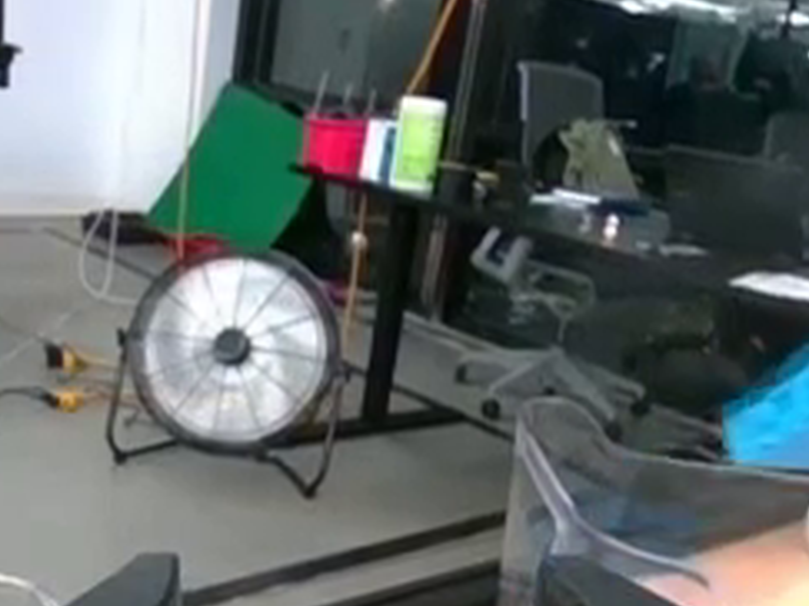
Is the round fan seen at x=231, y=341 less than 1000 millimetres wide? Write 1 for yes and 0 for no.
1
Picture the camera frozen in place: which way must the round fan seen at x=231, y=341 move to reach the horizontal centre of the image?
right
